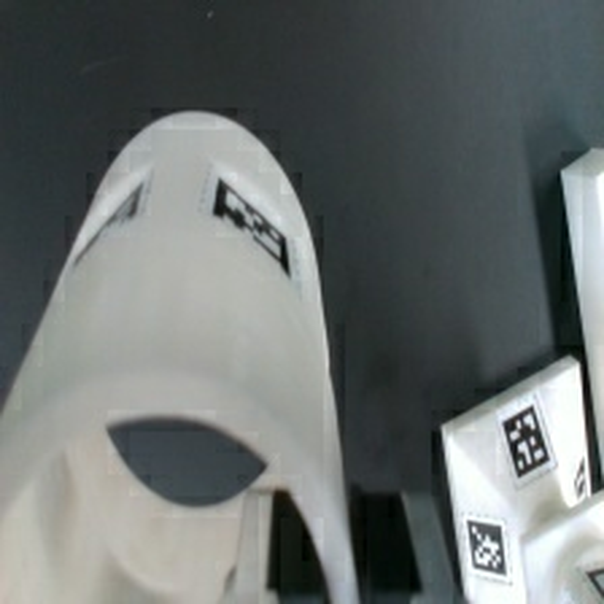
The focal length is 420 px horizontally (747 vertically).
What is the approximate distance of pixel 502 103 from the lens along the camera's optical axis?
248mm

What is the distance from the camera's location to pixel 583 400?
0.875ft

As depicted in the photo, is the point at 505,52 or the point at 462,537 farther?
the point at 462,537

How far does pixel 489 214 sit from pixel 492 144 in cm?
2.3

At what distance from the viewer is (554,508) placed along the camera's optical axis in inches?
9.80

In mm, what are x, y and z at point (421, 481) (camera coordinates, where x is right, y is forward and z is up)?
(74, 274, -66)

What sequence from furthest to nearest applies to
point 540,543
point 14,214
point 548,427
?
point 548,427 > point 14,214 > point 540,543

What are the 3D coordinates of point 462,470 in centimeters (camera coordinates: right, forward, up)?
(9.6, 26.2, -6.0)

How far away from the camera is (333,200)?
248 millimetres

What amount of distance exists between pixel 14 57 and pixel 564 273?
322 mm

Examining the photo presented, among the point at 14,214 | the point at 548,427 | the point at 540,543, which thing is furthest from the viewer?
the point at 548,427

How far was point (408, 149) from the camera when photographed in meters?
0.248

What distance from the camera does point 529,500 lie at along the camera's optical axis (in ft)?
0.823

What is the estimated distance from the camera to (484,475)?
259 mm

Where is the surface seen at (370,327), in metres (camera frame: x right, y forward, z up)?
(0.039, 0.259, -0.010)

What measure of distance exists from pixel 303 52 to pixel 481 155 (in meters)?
0.110

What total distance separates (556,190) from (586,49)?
0.156 ft

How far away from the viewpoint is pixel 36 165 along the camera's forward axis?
0.233 metres

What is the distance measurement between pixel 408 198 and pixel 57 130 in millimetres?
196

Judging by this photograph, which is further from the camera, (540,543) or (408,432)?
(408,432)

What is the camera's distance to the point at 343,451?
267 millimetres

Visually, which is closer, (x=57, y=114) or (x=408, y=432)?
(x=57, y=114)

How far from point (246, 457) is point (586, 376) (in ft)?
0.706
